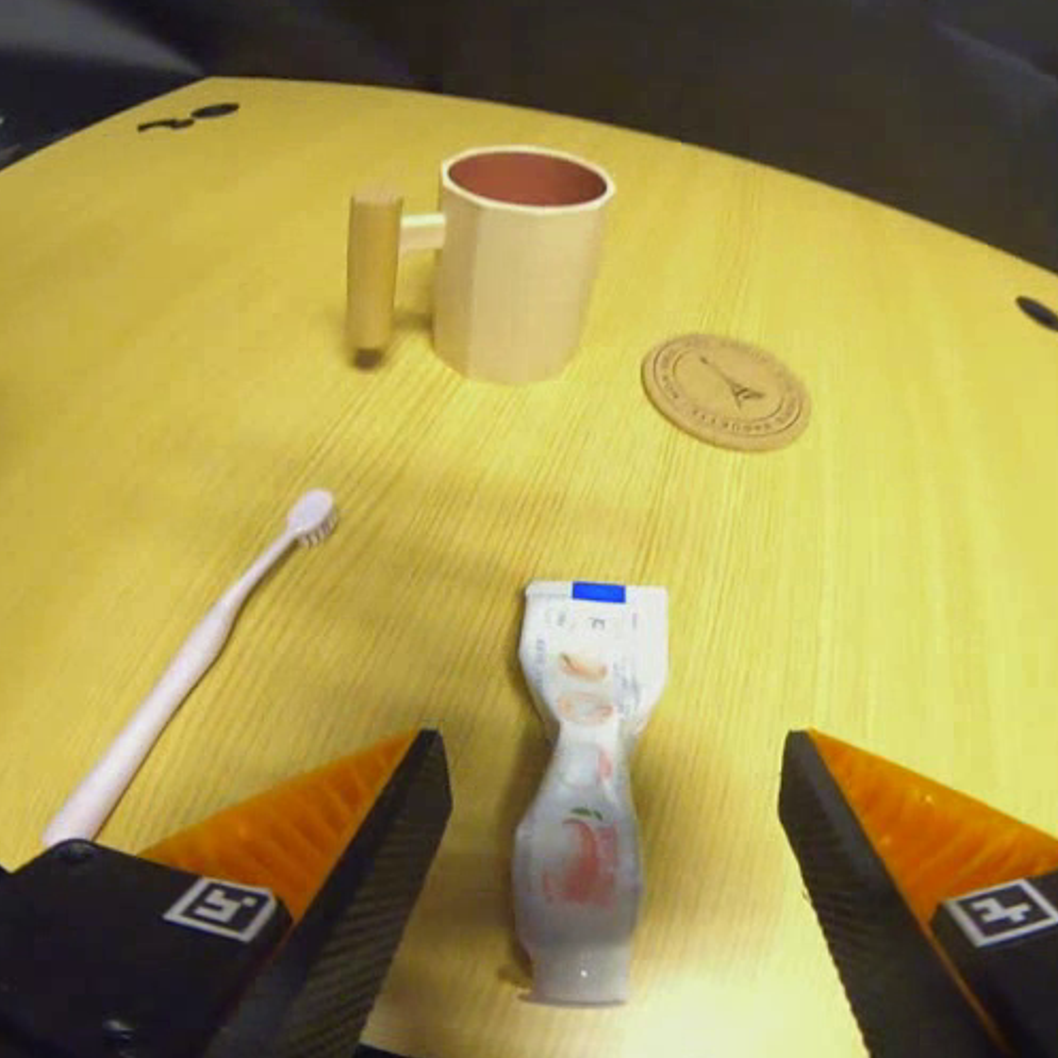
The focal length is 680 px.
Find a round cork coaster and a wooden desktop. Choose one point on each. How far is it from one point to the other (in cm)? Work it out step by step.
Round cork coaster: at (726, 392), depth ≈ 36.2 cm
Wooden desktop: at (997, 603), depth ≈ 28.9 cm
Difference in the image plane ≈ 17.4 cm
Depth difference = 36.2 - 28.9 = 7.3 cm
Distance = √(difference in the image plane² + depth difference²) = √(17.4² + 7.3²) = 18.9 cm
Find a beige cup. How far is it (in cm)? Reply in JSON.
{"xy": [520, 260], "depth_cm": 28.1}
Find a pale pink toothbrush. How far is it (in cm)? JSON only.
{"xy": [188, 678], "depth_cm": 18.1}
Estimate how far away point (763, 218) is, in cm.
54.3
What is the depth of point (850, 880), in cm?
8.6
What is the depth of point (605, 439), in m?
0.319
